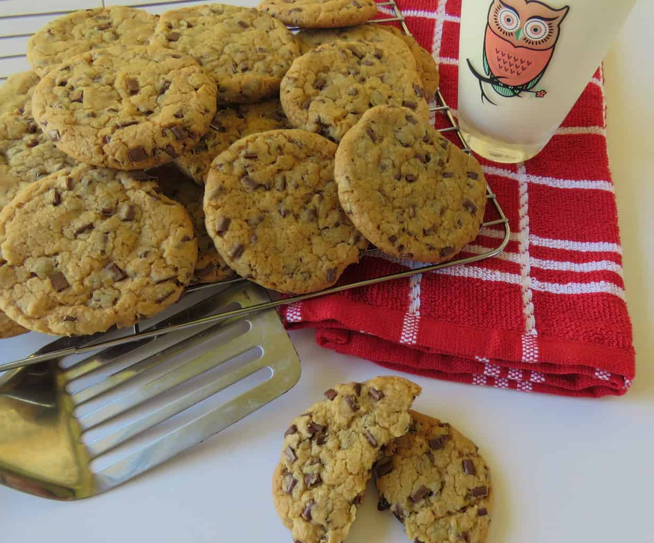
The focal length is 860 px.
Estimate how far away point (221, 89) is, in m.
0.422
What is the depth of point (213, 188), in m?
0.390
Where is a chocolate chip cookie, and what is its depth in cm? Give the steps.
Location: (126, 106)
Opposite edges: (33, 109), (215, 103)
Apparent size = √((215 − 33)² + (109 − 103)²) = 182 px
Physical size ≈ 8.4 cm
Depth = focal length × physical size / apparent size = 860 × 8.4 / 182 = 39.7 cm
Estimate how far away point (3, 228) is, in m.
0.383
